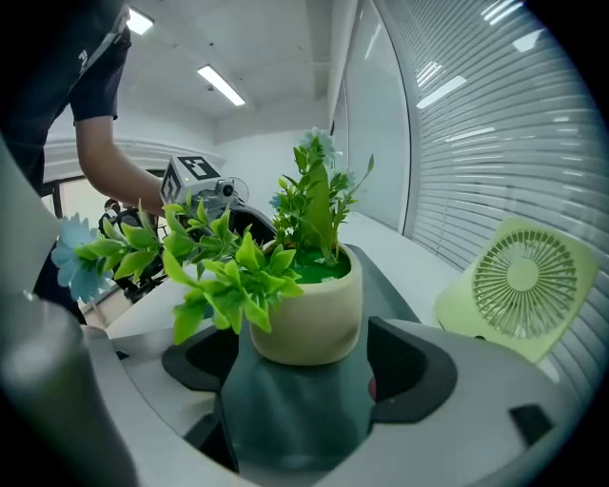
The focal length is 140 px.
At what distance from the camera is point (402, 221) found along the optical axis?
0.488 metres

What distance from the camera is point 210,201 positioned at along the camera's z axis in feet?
0.591

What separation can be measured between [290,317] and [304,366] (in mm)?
73

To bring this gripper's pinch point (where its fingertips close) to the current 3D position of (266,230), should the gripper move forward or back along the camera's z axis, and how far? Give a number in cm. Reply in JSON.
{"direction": "forward", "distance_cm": 10.5}

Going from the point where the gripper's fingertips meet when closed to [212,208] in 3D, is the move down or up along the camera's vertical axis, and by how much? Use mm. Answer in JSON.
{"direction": "up", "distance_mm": 105}

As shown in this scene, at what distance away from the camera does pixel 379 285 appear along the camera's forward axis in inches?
8.88

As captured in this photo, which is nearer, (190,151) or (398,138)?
(398,138)

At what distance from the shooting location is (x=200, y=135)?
87.39 inches

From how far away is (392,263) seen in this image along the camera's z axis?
0.957 ft

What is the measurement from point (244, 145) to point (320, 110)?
1.828 m

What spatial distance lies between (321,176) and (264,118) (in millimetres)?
3725

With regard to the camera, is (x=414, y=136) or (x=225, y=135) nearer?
(x=414, y=136)

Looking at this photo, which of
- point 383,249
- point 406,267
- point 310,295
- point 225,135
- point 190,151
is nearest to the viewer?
point 310,295

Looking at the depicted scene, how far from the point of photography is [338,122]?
1.642 m

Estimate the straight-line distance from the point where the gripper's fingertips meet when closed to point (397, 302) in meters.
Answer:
0.169

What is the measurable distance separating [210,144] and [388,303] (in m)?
4.138

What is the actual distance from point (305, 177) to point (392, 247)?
14.87 inches

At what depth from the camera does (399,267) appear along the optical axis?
10.78 inches

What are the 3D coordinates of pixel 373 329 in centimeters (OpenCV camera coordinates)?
(3.9, 4.7, 6.7)

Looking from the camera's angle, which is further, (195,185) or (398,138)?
(398,138)

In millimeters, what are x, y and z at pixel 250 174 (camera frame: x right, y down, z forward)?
(-1188, -1579, 2970)

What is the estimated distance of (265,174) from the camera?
9.699ft

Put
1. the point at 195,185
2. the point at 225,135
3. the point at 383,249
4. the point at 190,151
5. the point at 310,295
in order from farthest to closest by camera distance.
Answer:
the point at 225,135 > the point at 190,151 > the point at 383,249 > the point at 195,185 > the point at 310,295

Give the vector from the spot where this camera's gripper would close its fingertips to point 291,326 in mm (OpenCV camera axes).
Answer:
(-1, 6, -13)

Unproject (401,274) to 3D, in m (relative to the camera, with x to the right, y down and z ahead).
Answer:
(0.196, 0.061, 0.251)

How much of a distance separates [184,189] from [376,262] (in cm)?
36.6

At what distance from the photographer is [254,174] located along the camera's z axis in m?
2.964
